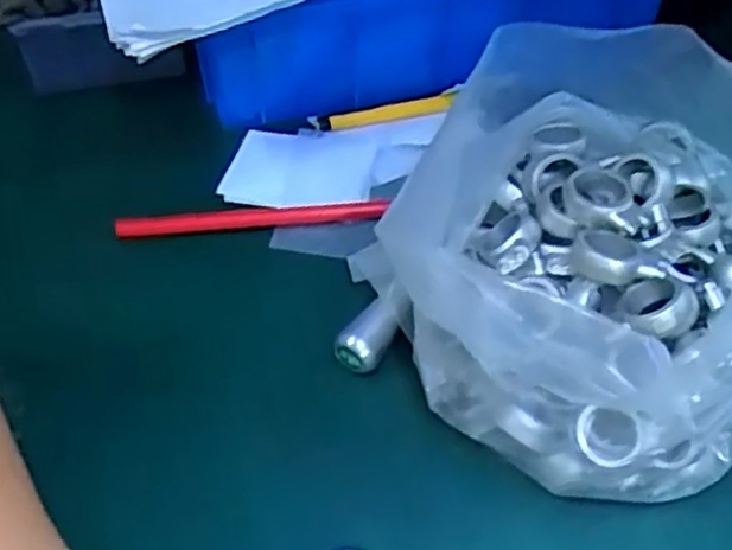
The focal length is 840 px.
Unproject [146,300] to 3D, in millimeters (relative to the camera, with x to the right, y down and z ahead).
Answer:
(-110, 13, 423)

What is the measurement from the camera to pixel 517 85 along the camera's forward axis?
374 mm

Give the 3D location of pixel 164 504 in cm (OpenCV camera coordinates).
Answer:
(-8.3, 9.4, 34.8)

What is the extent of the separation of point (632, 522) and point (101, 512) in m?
0.217

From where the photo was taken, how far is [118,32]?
1.285 feet

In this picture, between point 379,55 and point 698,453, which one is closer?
point 698,453

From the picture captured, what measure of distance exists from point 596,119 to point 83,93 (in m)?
0.308

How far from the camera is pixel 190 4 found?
16.20 inches

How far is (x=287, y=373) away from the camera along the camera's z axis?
1.244ft

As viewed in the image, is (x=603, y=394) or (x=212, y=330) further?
(x=212, y=330)

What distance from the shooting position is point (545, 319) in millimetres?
314

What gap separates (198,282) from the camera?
42.2 cm

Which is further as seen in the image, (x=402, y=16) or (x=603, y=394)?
(x=402, y=16)

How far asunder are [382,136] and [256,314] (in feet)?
0.437

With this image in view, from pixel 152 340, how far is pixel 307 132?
5.85 inches

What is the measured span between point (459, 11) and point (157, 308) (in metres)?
0.229

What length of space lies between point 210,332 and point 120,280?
0.239 ft

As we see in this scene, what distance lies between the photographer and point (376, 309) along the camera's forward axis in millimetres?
384

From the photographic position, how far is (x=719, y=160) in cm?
35.2

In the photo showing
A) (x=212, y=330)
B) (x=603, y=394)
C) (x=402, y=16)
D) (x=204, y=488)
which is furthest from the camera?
(x=402, y=16)

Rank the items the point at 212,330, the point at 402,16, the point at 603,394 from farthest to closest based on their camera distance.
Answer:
1. the point at 402,16
2. the point at 212,330
3. the point at 603,394

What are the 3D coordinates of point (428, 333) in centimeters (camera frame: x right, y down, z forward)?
(2.7, 2.5, 36.0)

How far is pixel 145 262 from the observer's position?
44.4 cm
